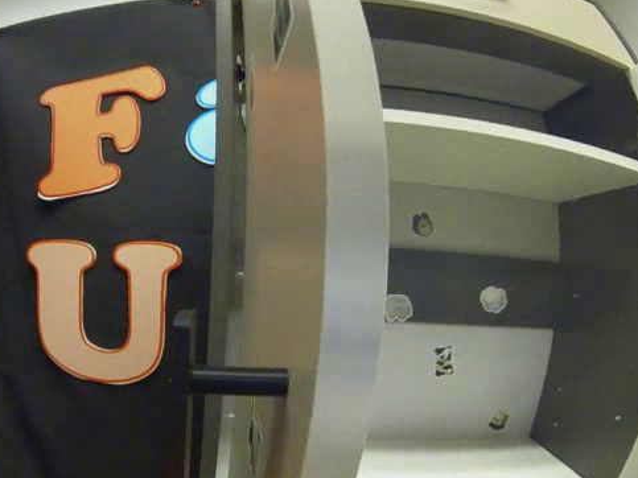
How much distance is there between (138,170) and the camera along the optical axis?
1.984 feet

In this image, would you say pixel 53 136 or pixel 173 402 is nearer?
pixel 173 402

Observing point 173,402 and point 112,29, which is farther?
point 112,29

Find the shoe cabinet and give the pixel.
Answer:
[489,222]

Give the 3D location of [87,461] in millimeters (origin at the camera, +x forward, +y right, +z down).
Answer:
(569, -388, 453)

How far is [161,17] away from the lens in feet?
2.051

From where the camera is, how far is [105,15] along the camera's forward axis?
62.2 centimetres

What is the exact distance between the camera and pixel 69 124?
0.597 metres

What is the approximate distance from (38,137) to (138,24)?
0.979ft

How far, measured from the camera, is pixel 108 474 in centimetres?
57.3

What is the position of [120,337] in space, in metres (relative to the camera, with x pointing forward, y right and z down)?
(0.599, -0.311, 0.177)

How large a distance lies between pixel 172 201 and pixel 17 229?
11.00 inches

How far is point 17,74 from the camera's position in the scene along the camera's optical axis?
1.936 feet

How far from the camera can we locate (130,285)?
0.596 m

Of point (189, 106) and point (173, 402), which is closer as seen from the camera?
point (173, 402)

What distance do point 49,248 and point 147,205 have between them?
0.184 meters

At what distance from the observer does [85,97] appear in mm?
602

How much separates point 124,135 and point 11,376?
0.527 metres
